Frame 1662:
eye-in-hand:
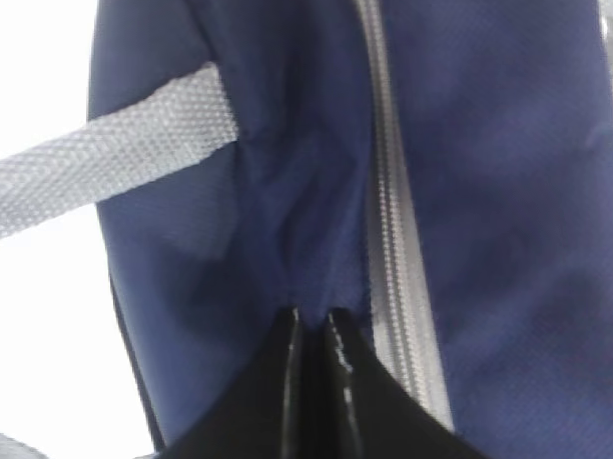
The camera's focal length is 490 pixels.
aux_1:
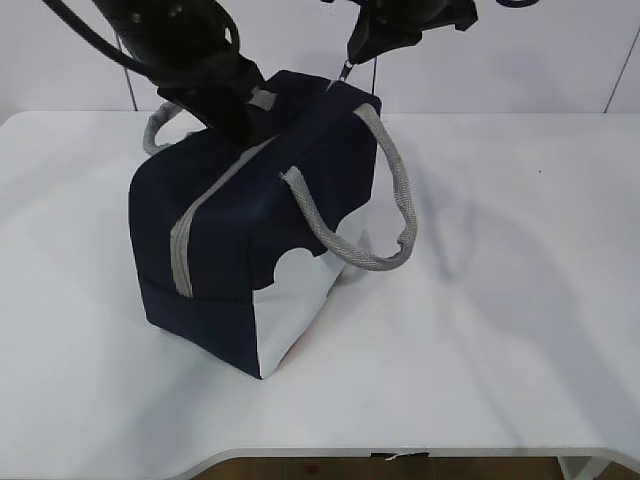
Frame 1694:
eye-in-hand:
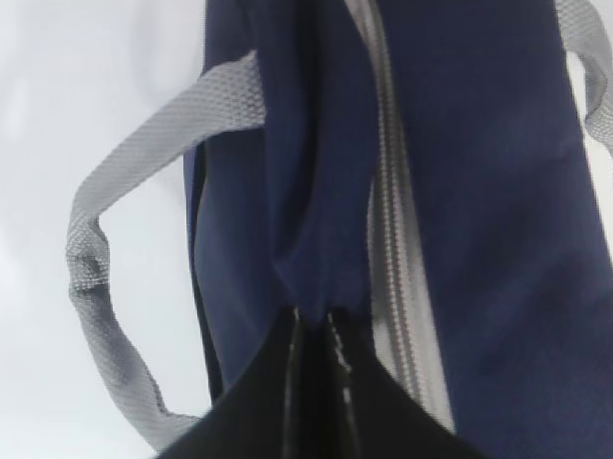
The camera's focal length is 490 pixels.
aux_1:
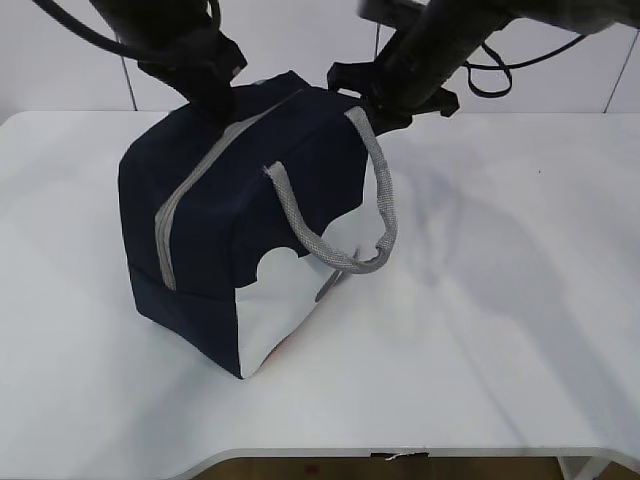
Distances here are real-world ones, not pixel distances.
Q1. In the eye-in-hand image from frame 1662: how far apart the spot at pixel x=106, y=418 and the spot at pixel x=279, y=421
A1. That's roughly 8.5 inches.

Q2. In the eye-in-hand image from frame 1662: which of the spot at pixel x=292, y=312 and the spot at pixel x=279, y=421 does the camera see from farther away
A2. The spot at pixel x=292, y=312 is deeper.

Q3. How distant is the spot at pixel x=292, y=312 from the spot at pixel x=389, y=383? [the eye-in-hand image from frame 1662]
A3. About 1.4 inches, straight-line.

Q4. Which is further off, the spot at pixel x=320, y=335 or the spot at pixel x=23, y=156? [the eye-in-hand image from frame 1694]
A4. The spot at pixel x=23, y=156, by depth.

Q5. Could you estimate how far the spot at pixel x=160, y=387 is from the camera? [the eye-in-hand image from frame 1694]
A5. Close to 11.3 inches.

